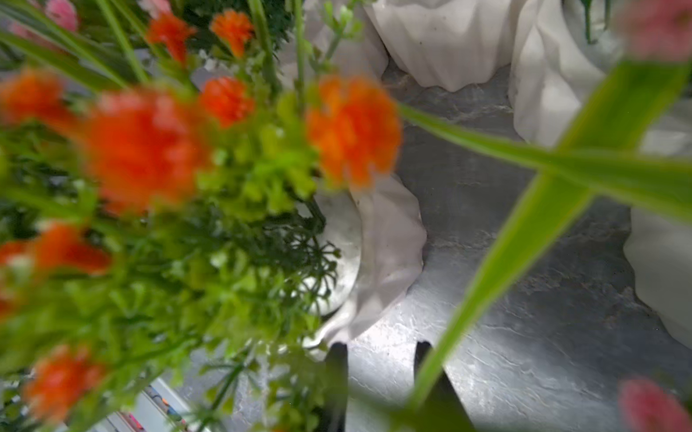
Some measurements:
From the camera's viewpoint, the farther of the spot at 531,315 and the spot at 383,286 is the spot at 531,315.
The nearer to the camera, of the spot at 395,394 and the spot at 298,409, is the spot at 298,409.
The distance between the lens and the spot at 674,146 is 7 centimetres.
The photo places the spot at 484,28 at a depth of 12 centimetres.
The distance of the spot at 166,430 from the spot at 395,394 is about 19 centimetres.
In this image, the depth of the spot at 166,430 is roughly 26 centimetres.
The vector from the spot at 298,409 to the spot at 484,28 has a length of 14 centimetres.
The spot at 383,286 and the spot at 674,146 are 10 centimetres apart.
